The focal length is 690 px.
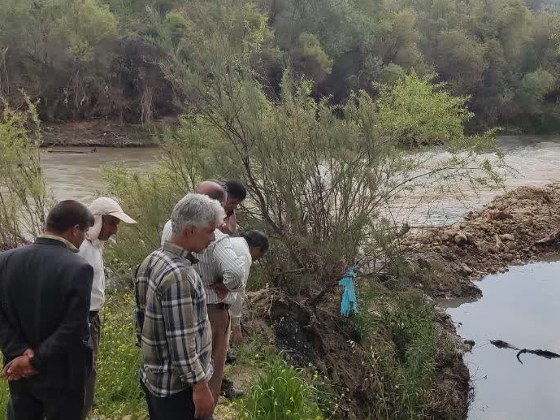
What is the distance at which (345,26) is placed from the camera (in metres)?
36.2

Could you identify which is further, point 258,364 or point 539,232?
point 539,232

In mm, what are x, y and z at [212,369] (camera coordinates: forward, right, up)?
(3396, -321, -773)

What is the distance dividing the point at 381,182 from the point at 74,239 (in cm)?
508

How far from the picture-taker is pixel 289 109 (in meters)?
8.12

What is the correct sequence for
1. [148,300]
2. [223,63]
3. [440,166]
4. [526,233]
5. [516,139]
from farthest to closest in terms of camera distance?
[516,139] → [526,233] → [440,166] → [223,63] → [148,300]

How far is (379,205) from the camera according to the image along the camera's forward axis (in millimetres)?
8234

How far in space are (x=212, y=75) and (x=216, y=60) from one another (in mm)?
703

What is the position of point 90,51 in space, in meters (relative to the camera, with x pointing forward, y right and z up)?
(33.55, -8.78, 7.43)

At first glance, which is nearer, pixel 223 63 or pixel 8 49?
pixel 223 63

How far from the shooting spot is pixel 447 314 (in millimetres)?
10574

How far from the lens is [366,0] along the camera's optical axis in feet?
132

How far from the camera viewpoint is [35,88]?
109 ft

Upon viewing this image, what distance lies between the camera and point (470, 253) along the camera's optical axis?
1388 cm

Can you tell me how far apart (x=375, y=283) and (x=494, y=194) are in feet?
47.1

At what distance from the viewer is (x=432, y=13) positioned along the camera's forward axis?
4524 cm

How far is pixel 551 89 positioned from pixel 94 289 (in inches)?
1731

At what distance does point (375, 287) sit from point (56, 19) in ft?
99.8

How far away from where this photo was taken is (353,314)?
296 inches

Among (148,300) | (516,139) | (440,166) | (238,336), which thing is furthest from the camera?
(516,139)

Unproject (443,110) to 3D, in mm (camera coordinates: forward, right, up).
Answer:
(11615, 2816, 1729)

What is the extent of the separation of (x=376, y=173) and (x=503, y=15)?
40568 millimetres
